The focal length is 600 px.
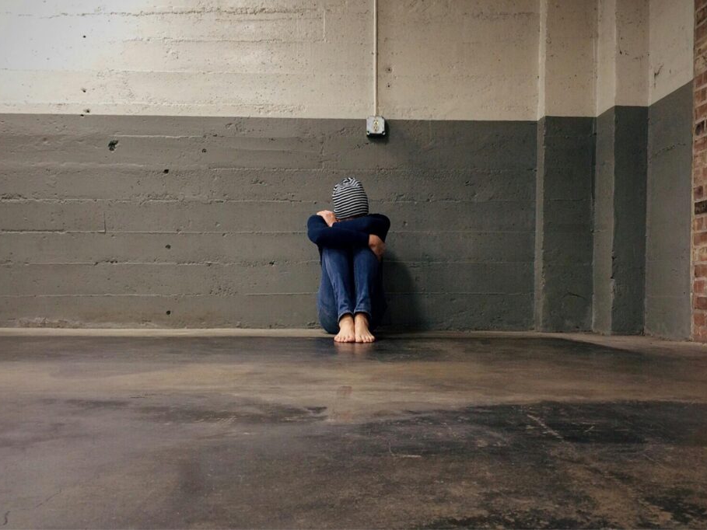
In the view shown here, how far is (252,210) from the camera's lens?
4.35 m

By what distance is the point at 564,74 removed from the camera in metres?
4.25

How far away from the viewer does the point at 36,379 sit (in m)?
2.13

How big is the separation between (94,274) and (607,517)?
4.12 m

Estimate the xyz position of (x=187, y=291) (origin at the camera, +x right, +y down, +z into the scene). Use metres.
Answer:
(-1.20, 0.19, 4.33)

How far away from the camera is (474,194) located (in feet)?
14.3

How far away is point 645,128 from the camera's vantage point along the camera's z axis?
3992mm

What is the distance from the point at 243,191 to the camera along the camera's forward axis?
14.3 ft

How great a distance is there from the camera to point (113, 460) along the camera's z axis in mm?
1172

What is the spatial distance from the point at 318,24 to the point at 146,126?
1.46 metres

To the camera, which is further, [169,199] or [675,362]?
[169,199]

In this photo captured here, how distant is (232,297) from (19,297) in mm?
1516

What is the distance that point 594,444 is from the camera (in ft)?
4.13

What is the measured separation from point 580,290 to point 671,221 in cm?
79

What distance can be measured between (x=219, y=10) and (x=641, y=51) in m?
2.98

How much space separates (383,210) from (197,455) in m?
3.28

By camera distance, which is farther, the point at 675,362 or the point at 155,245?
the point at 155,245

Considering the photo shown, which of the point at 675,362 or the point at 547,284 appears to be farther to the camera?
the point at 547,284

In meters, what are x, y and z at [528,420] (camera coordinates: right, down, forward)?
(0.43, 0.39, 1.47)

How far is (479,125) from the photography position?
172 inches

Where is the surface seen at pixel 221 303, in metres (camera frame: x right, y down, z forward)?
(-0.96, 0.28, 4.33)
